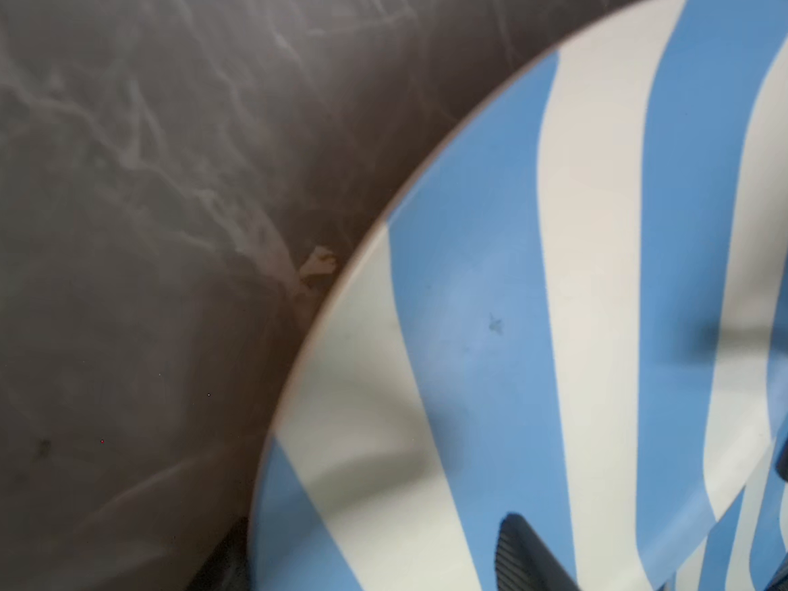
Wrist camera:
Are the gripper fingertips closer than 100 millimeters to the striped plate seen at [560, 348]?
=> Yes
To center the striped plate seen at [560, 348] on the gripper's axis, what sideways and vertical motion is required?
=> Right by 41 millimeters; up by 28 millimeters
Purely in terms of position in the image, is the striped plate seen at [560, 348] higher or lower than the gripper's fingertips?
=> Higher
